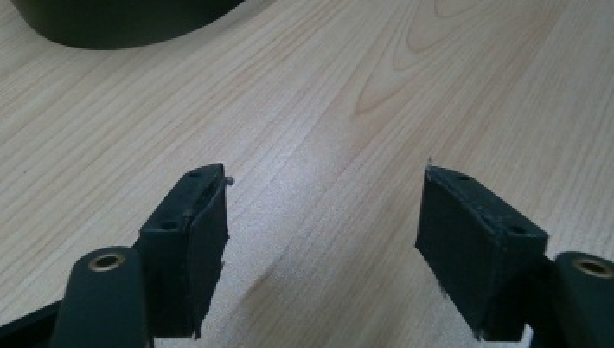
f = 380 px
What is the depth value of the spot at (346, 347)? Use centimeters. 10.9 centimeters.
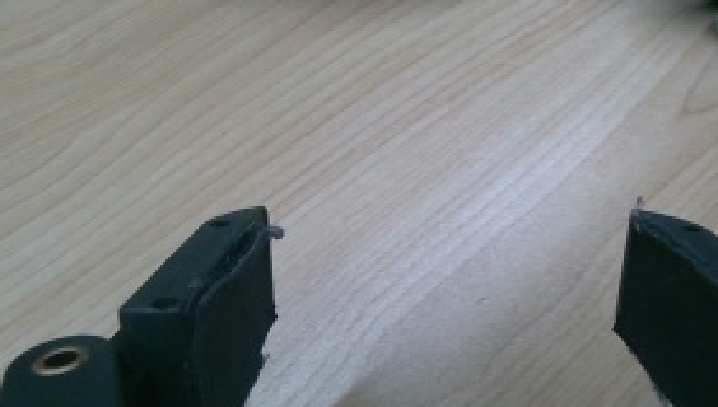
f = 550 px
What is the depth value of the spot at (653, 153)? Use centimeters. 14.6 centimeters.
